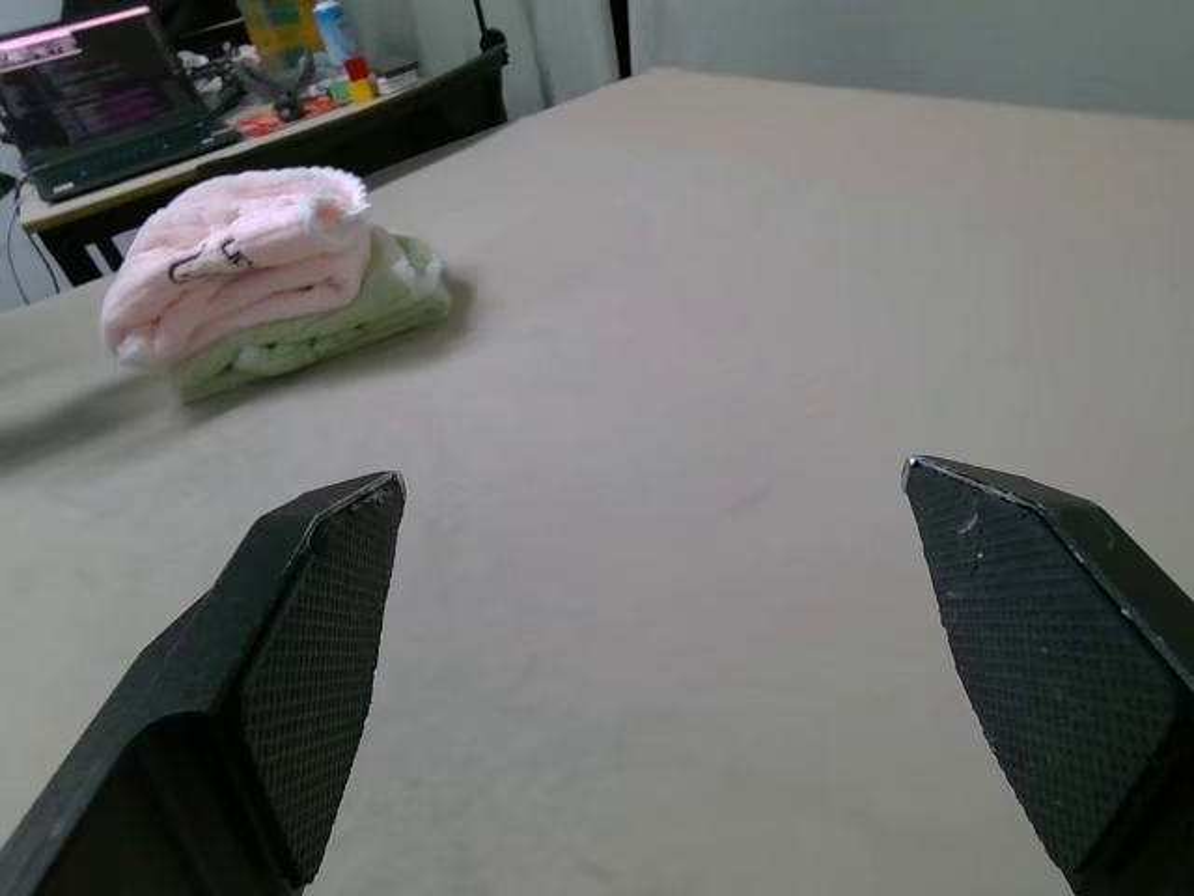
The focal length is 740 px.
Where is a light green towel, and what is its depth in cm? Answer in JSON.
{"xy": [403, 297], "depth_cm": 46.2}
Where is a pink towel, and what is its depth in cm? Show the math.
Location: (254, 247)
Edge pixels: (103, 302), (364, 212)
Apparent span = sqrt((364 - 103)^2 + (302 - 212)^2) = 276 px
True span: about 15.8 cm
Depth = focal length * true span / apparent span = 740 * 15.8 / 276 = 42.4 cm
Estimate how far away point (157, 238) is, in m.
0.452
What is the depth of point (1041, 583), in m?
0.074
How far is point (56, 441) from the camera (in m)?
0.453
